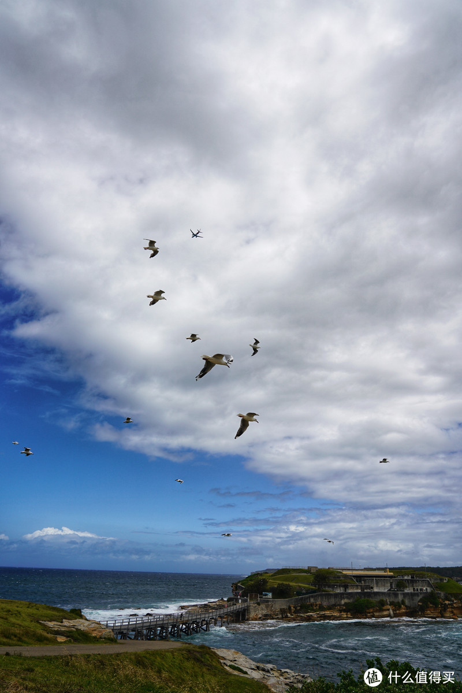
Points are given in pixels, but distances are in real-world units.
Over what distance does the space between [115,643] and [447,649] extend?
5227 centimetres

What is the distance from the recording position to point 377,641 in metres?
67.7

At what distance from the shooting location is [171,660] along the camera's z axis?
106 ft

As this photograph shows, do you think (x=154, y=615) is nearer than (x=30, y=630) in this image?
No

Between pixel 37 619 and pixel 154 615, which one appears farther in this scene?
pixel 154 615

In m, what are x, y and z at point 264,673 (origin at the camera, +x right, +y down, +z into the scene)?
(3.28, 32.25, 42.44)

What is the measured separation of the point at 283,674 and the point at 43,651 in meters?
28.8

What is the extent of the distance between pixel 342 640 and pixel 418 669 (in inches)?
2201

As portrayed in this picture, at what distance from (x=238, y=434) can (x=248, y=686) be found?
2472cm

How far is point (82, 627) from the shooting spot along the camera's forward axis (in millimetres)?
39219

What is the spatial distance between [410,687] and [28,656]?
1978cm

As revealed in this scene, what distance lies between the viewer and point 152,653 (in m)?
32.0

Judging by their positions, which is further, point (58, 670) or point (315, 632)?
point (315, 632)

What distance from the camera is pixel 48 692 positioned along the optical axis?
54.8ft

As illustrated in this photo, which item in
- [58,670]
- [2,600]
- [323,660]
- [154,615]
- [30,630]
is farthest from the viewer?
[154,615]

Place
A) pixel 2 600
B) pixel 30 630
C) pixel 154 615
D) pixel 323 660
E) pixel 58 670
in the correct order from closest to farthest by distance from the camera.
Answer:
pixel 58 670
pixel 30 630
pixel 2 600
pixel 323 660
pixel 154 615

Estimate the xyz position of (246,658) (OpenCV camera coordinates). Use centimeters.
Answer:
(165, 3356, 4628)

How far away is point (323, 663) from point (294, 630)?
2570 cm

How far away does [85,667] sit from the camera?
22938mm

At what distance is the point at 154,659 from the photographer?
101 feet

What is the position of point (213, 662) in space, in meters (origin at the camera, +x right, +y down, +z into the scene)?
(-1.57, 28.11, 38.34)

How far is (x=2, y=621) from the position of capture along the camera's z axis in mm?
31406

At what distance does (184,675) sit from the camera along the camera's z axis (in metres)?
31.0
